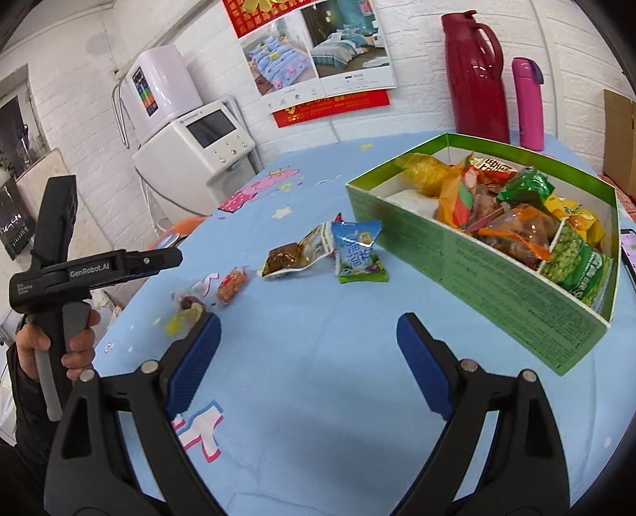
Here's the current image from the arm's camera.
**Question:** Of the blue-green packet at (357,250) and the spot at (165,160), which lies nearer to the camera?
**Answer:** The blue-green packet at (357,250), it seems.

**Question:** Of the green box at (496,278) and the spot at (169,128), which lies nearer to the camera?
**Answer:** The green box at (496,278), it seems.

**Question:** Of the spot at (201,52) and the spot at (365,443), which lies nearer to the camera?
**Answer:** The spot at (365,443), it seems.

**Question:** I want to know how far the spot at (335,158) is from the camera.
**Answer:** The depth is 56.2 centimetres.

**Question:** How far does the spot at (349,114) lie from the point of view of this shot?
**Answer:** Approximately 59.5 centimetres.

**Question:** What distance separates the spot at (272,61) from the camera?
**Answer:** Looks like 53.9 centimetres.

